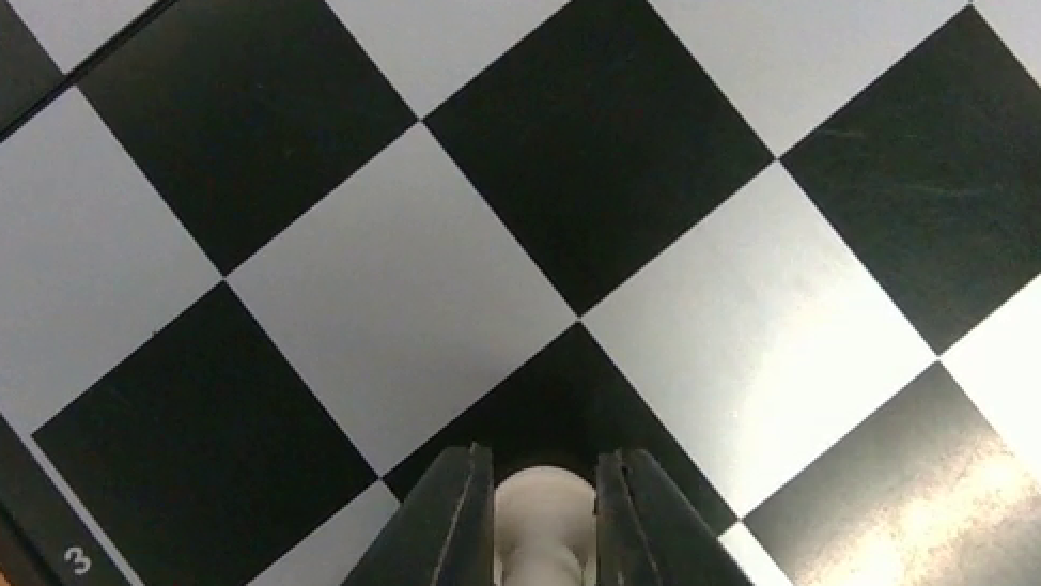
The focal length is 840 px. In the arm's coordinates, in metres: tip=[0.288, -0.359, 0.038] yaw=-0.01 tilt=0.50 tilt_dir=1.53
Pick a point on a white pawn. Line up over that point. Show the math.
White pawn: at (544, 505)
Where the gripper would land: (545, 503)
Gap right in the picture ≈ 0.000 m
Gap up in the picture ≈ 0.000 m
Picture right, in the arm's axes = (cos(yaw), sin(yaw)) = (cos(-0.01), sin(-0.01)) = (1.000, -0.010)
Picture up, in the arm's axes = (-sin(yaw), cos(yaw)) = (0.010, 1.000)
Move = gap right × picture right + gap up × picture up = 0.000 × (1.000, -0.010) + 0.000 × (0.010, 1.000) = (0.000, 0.000) m
New position = tip + move = (0.288, -0.359) + (0.000, 0.000) = (0.288, -0.359) m
Distance to move = √(0.000² + 0.000²) = 0.000 m
Lined up before moving (within 0.02 m)? 0.000 < 0.02, so yes
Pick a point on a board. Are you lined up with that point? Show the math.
Board: at (381, 75)
Where the gripper would land: (545, 503)
Gap right in the picture ≈ -0.021 m
Gap up in the picture ≈ 0.051 m
Picture right, in the arm's axes = (cos(yaw), sin(yaw)) = (cos(-0.01), sin(-0.01)) = (1.000, -0.010)
Picture up, in the arm's axes = (-sin(yaw), cos(yaw)) = (0.010, 1.000)
Move = gap right × picture right + gap up × picture up = -0.021 × (1.000, -0.010) + 0.051 × (0.010, 1.000) = (-0.020, 0.051) m
New position = tip + move = (0.288, -0.359) + (-0.020, 0.051) = (0.268, -0.308) m
Distance to move = √((-0.020)² + 0.051²) = 0.055 m
Lined up (within 0.02 m)? 0.055 ≥ 0.02, so no
